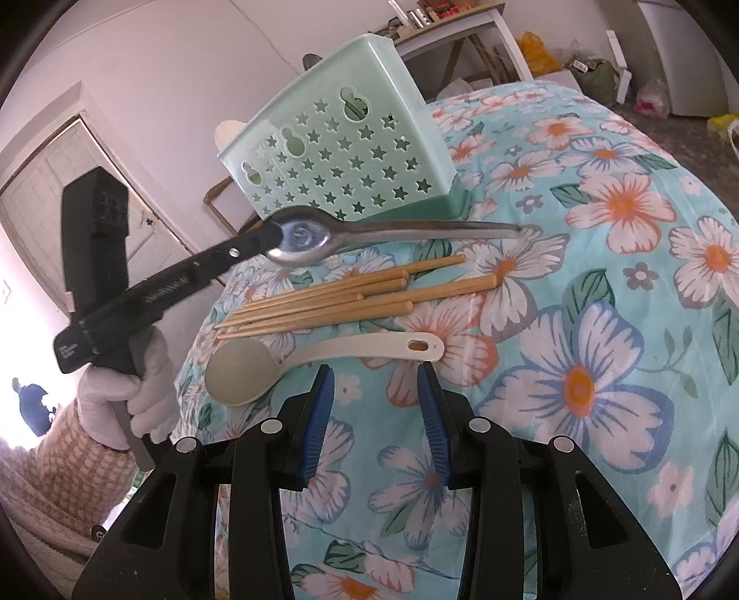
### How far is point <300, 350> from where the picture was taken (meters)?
0.171 m

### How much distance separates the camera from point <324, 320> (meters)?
0.186 m

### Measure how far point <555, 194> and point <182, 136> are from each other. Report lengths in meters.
1.964 m

